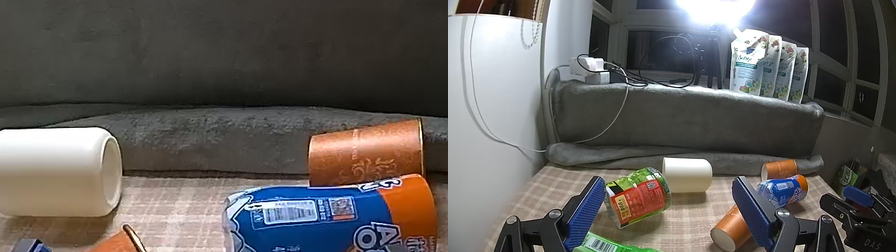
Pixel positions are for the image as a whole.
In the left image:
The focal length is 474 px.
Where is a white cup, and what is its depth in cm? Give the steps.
Pixel: (55, 172)
Edge pixels: (54, 128), (54, 218)
Size in pixels = 218 - 128 = 90 px
Real size: about 7.1 cm
Distance from the camera = focal length * real size / size in pixels = 474 * 7.1 / 90 = 37.4 cm
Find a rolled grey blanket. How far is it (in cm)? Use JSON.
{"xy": [204, 22], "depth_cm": 40.5}
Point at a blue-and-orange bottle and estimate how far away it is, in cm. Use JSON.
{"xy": [326, 237], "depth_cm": 25.4}
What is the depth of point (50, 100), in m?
0.467
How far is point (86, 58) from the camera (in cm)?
43.9
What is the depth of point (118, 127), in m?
0.424
